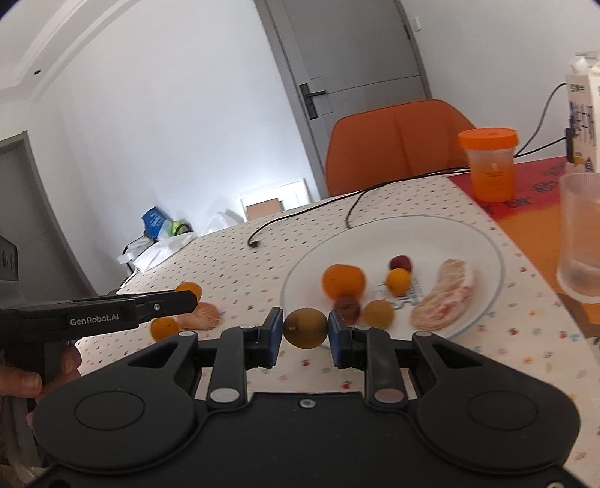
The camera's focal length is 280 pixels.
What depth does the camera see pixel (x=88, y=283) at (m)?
2.197 m.
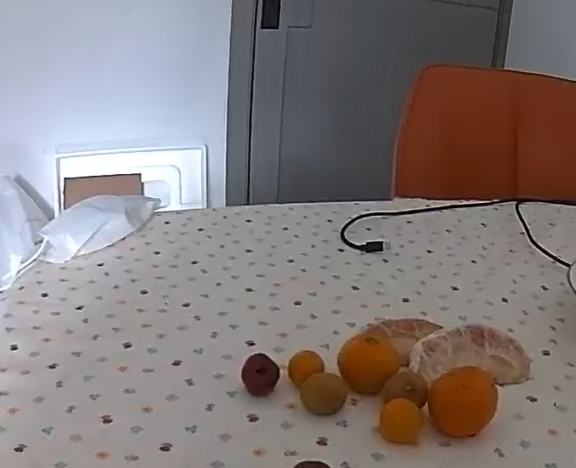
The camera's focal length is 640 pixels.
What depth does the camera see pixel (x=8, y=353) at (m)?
0.429 m.
